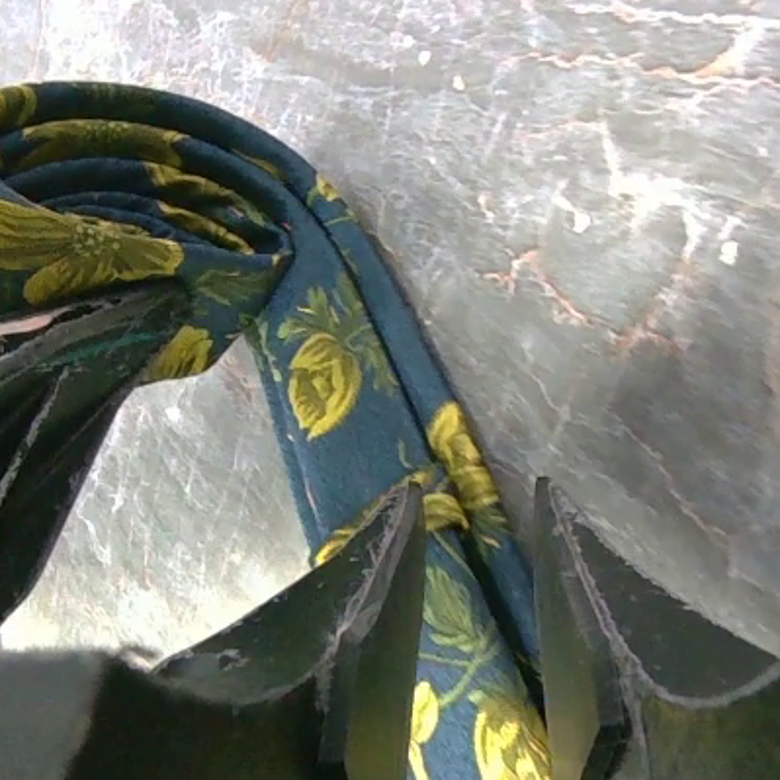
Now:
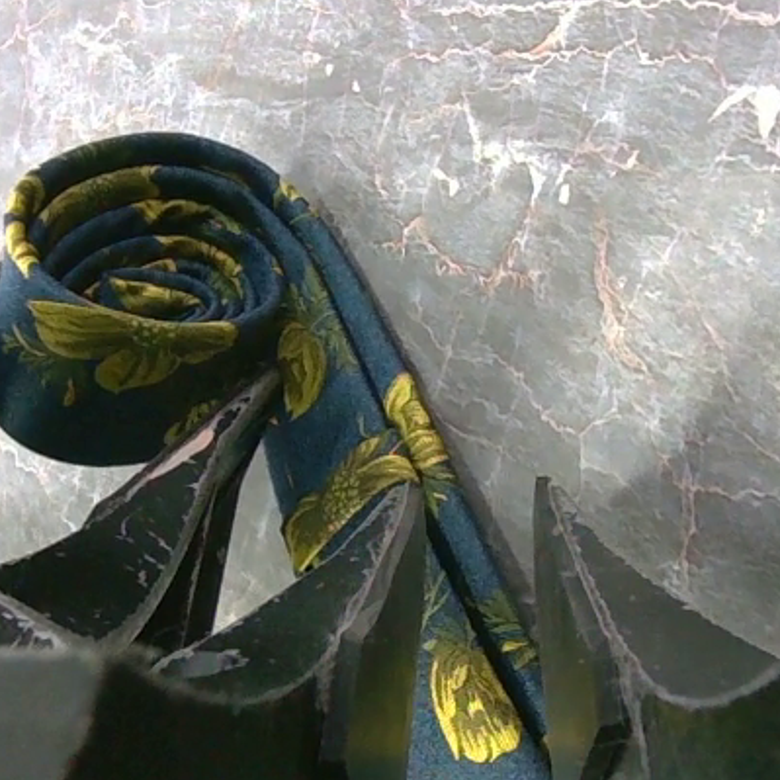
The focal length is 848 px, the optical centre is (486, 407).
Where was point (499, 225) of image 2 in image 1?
[639, 277]
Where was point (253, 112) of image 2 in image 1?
[324, 95]
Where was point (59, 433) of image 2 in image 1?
moved
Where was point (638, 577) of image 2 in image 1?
on the gripper
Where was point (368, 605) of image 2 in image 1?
on the gripper
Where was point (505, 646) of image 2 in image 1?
hidden
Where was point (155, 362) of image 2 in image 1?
moved
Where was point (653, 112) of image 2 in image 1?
out of view
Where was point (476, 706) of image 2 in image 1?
out of view
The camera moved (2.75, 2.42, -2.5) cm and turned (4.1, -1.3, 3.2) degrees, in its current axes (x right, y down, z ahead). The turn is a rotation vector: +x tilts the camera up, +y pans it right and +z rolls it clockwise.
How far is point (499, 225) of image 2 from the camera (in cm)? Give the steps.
Same point in image 1: (639, 277)
Lens distortion: small
With the camera's turn undone = (639, 277) rotated by (-4.1, 1.3, -3.2) degrees = (652, 329)
Disparity in x = 652 - 499 = 153 px
Pixels from centre = 652 - 486 = 166 px
Depth = (focal length × move right - pixels from centre × move ahead) / disparity = (848 × 2.75 - 166 × (-2.5)) / 153 = (2332 - (-415)) / 153 = 2747 / 153 = 18.0 cm
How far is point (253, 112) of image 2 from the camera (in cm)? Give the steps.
Same point in image 1: (324, 95)
Lens distortion: small
With the camera's turn undone = (324, 95) rotated by (-4.1, 1.3, -3.2) degrees = (332, 172)
Disparity in x = 332 - 253 = 79 px
Pixels from centre = 332 - 486 = -154 px
Depth = (focal length × move right - pixels from centre × move ahead) / disparity = (848 × 2.75 - (-154) × (-2.5)) / 79 = (2332 - 385) / 79 = 1947 / 79 = 24.6 cm
